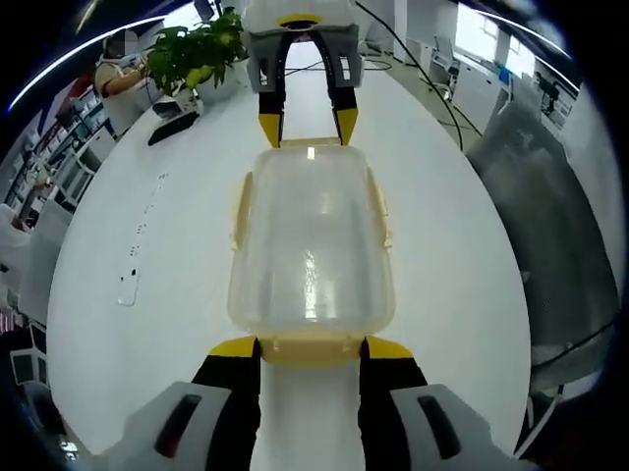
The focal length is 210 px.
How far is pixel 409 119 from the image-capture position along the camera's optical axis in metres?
0.346

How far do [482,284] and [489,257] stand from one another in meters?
0.044

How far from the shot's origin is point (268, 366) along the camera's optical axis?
17.3 centimetres

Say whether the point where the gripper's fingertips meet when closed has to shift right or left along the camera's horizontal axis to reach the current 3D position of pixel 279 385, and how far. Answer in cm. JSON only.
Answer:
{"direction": "left", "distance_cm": 2.7}

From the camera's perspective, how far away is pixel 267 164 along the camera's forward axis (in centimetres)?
17.3

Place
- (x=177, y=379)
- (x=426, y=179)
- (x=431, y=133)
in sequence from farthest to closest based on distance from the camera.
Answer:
(x=431, y=133) > (x=426, y=179) > (x=177, y=379)

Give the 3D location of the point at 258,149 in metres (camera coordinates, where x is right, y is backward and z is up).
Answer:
(-0.088, -0.321, 0.160)

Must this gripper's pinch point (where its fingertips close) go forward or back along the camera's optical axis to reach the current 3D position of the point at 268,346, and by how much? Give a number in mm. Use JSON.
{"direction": "back", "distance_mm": 20}

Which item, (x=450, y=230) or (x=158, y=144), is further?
(x=158, y=144)

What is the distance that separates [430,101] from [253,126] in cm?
297.6

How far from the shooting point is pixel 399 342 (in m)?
0.173

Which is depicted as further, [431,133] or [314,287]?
[431,133]

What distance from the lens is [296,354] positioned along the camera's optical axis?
0.105m

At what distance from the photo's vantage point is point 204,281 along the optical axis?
0.219 metres

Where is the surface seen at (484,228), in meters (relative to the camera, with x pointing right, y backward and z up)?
(0.246, -0.219, 0.022)

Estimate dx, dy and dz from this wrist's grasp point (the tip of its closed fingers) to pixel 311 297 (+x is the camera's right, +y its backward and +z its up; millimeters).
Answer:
(3, -55, 3)

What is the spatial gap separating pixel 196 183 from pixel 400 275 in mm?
332

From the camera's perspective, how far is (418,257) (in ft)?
0.694

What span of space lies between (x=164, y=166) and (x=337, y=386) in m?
0.492

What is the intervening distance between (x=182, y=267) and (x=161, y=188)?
0.196 metres

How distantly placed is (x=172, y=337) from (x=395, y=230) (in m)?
0.296

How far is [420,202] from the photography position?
0.245m

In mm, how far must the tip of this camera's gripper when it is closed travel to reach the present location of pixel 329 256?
81

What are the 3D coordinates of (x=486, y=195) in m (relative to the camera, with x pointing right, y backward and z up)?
(0.290, -0.244, 0.079)

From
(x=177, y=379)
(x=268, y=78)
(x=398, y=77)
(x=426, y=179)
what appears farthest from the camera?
(x=398, y=77)

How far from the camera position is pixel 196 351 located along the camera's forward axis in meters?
0.181
